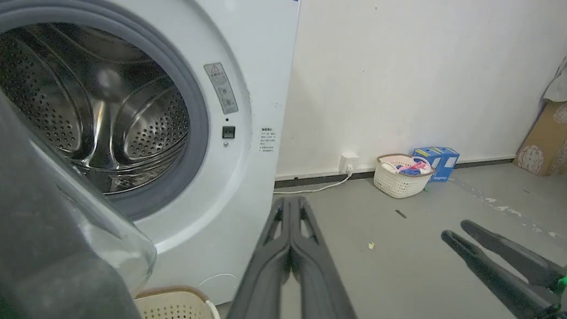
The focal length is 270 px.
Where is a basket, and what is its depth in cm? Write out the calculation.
Position in the image: (400, 185)
Opposite edges: (375, 171), (428, 181)
Size in the image = sqrt((428 - 375)^2 + (181 - 171)^2) = 54 px
Actual size: about 28.5 cm
Depth = focal length * actual size / size in the image = 270 * 28.5 / 54 = 142.5 cm
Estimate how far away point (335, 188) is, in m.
1.375
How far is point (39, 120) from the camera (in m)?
0.596
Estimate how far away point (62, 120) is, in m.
0.629
